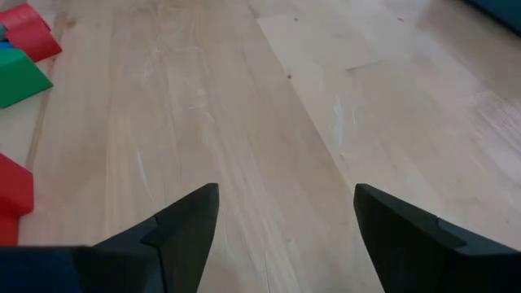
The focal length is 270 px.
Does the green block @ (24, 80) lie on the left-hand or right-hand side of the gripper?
left
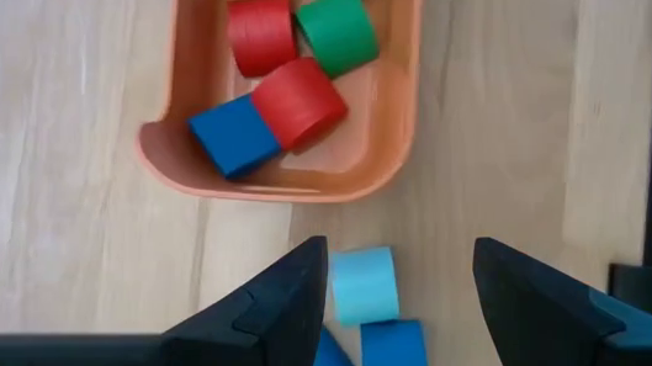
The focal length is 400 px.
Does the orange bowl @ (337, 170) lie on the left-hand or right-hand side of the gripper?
left
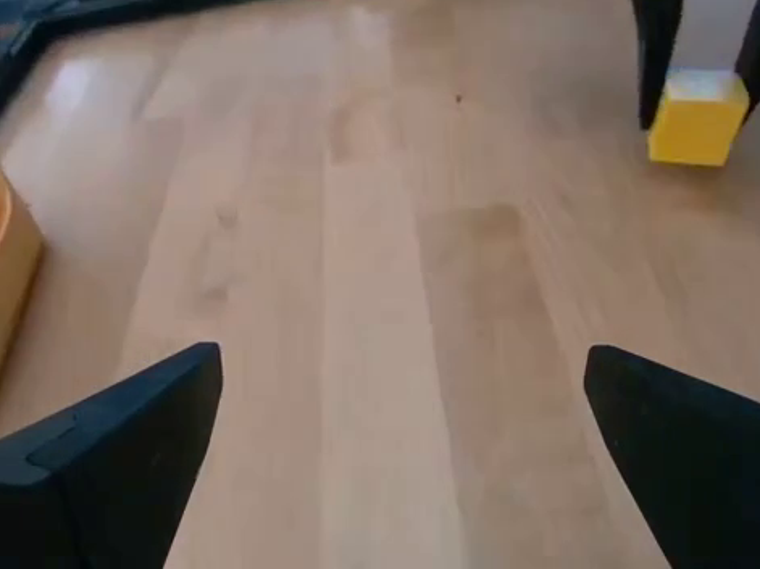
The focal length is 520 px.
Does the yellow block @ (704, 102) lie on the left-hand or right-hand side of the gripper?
right
